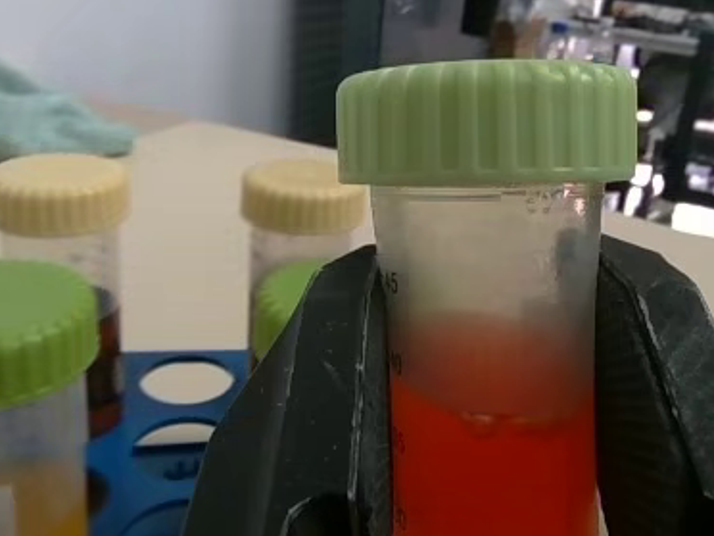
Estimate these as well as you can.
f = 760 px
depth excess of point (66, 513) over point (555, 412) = 3 inches.
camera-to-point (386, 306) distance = 3 inches.
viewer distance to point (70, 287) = 6 inches.
